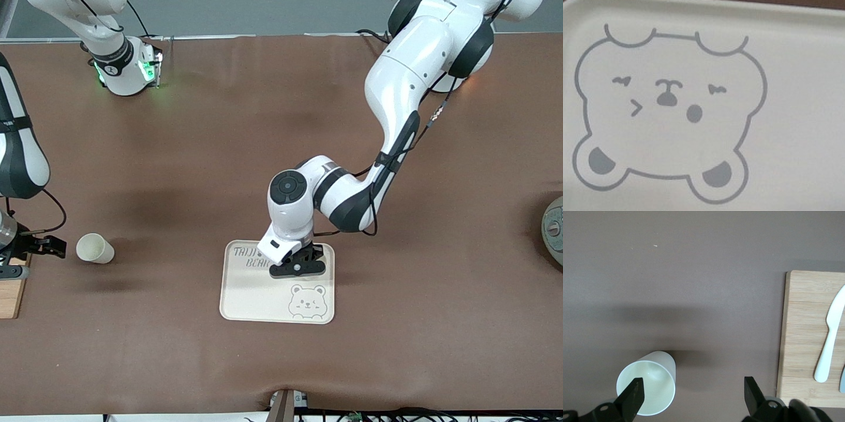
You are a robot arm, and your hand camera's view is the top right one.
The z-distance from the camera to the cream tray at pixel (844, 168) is 21.1 centimetres.
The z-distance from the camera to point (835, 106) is 21.8 centimetres.
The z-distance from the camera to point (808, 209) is 20.8 centimetres.
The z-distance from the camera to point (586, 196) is 21.7 centimetres.
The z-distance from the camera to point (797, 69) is 22.3 centimetres.
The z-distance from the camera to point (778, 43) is 22.7 centimetres.
